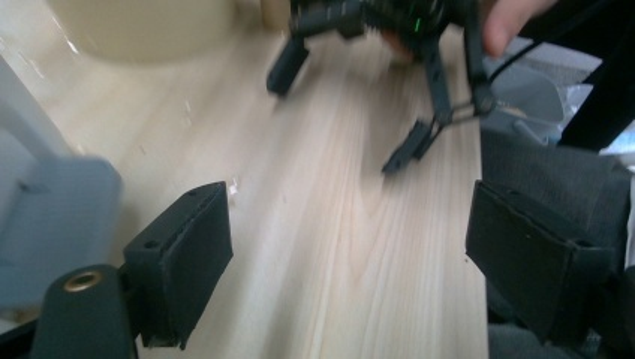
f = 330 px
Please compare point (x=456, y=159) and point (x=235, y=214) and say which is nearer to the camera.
point (x=235, y=214)

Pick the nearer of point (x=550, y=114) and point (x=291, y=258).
point (x=291, y=258)

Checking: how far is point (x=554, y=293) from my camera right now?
6.6 centimeters

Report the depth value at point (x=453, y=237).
19.6 centimeters

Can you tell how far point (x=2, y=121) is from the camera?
13.1 centimeters

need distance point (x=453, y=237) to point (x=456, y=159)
6.2 centimeters

